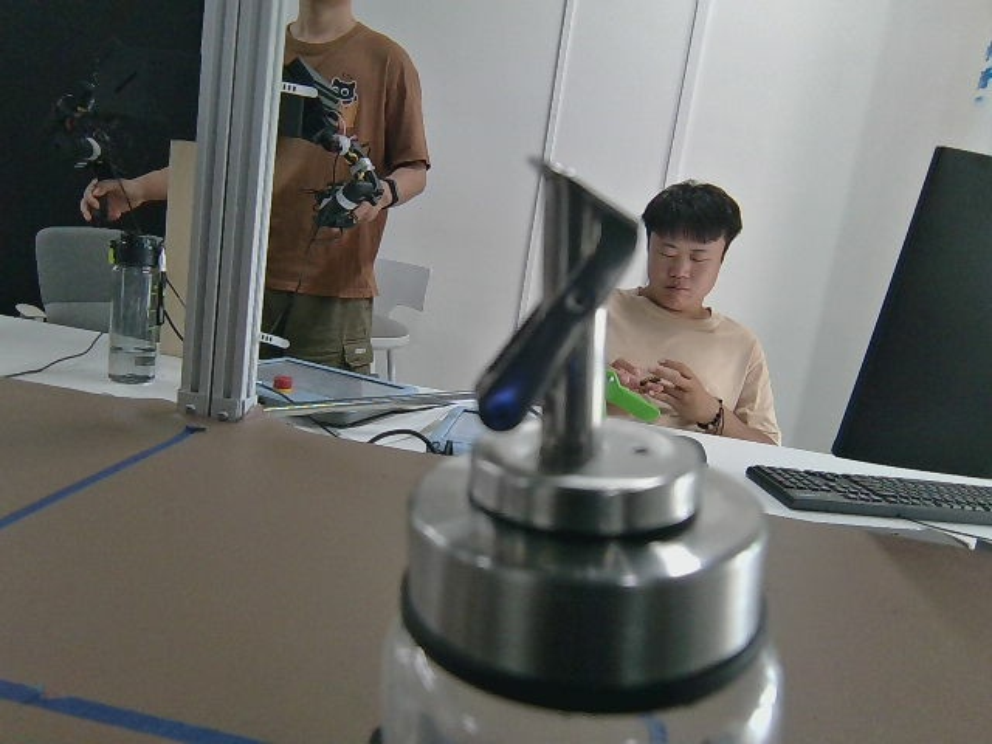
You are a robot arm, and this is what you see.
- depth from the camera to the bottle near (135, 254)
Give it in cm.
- 110.6 cm
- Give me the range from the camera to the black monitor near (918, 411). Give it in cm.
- 73.3 cm
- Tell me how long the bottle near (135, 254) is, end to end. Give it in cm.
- 23.4 cm
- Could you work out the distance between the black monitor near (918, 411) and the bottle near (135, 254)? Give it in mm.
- 1080 mm
